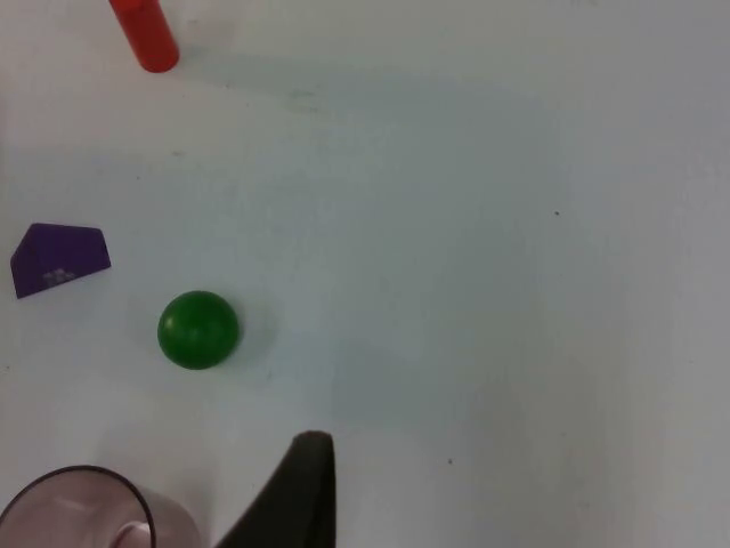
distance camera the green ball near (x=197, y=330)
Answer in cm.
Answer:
38.2 centimetres
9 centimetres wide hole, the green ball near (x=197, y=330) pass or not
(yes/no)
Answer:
yes
